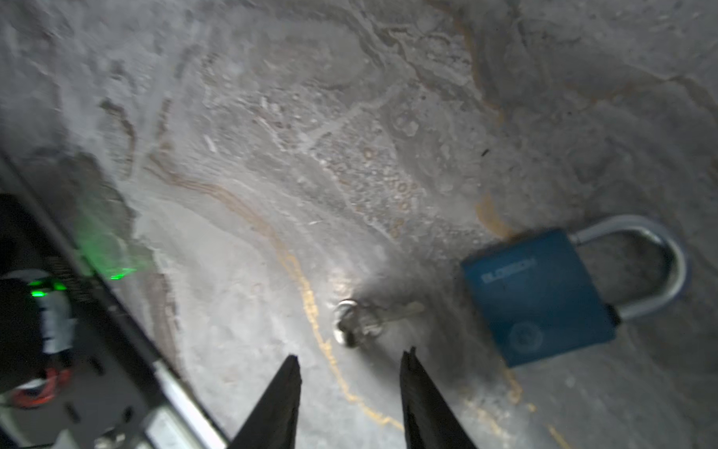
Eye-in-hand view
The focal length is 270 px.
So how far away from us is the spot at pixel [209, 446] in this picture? around 14.7 cm
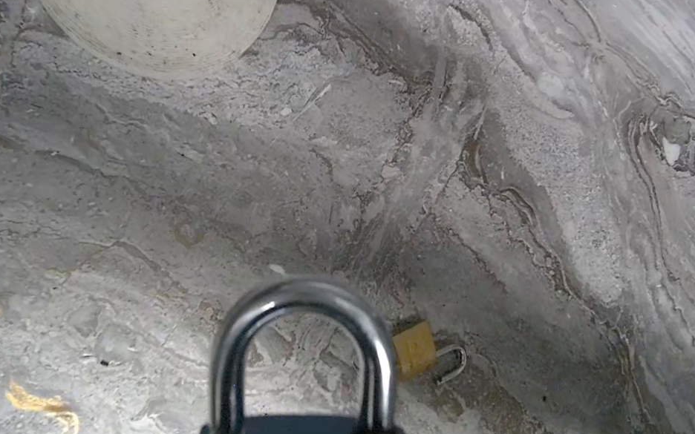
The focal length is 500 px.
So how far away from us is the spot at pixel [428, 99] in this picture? around 30.3 cm
